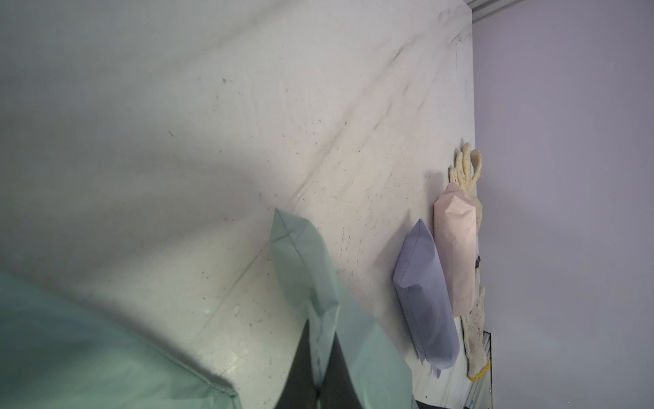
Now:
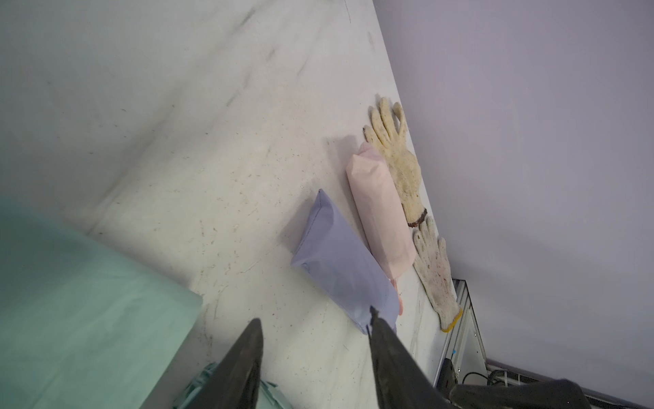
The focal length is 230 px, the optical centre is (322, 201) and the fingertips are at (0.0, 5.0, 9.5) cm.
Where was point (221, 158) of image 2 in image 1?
[363, 175]
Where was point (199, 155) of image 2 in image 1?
[352, 169]
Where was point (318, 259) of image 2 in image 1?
[422, 284]
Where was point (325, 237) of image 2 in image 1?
[428, 266]
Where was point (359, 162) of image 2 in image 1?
[457, 202]
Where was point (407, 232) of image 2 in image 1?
[474, 276]
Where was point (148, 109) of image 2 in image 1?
[332, 123]
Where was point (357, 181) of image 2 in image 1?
[448, 219]
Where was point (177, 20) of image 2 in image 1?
[360, 50]
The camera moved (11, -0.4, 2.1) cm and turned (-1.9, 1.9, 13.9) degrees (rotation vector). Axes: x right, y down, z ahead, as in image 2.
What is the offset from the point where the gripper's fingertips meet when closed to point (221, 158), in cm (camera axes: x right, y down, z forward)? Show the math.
In image 1: (363, 175)
Lens distortion: small
Corrected for the turn = (363, 175) rotated by (1.9, -1.9, -13.9) degrees = (347, 159)
Parallax in x = 347 − 221 = 126 px
Pixels from centre = 347 − 322 = 25 px
Depth = (focal length × move right − pixels from centre × move ahead) / parallax = (230 × 11 − 25 × 2.1) / 126 = (2530 − 52.5) / 126 = 2477.5 / 126 = 19.7 cm
Right of the camera ≈ -8.6 cm
Down from the camera ≈ -3.4 cm
From the fingertips = (right, down, depth) − fingertips = (-8.6, -3.4, 19.7) − (0.0, 5.0, 9.5) = (-8.6, -8.4, 10.2) cm
Between the fingers? no
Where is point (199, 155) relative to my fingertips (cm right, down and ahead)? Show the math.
In image 1: (352, 169)
Lens distortion: small
Corrected for the turn = (352, 169) rotated by (1.9, -1.9, -13.9) degrees = (335, 156)
Parallax in x = 335 − 199 = 136 px
Pixels from centre = 335 − 322 = 13 px
Depth = (focal length × move right − pixels from centre × move ahead) / parallax = (230 × 11 − 13 × 2.1) / 136 = (2530 − 27.3) / 136 = 2502.7 / 136 = 18.4 cm
Right of the camera ≈ -9.8 cm
Down from the camera ≈ -3.5 cm
From the fingertips = (right, down, depth) − fingertips = (-9.8, -3.5, 18.4) − (0.0, 5.0, 9.5) = (-9.8, -8.5, 8.9) cm
Between the fingers? no
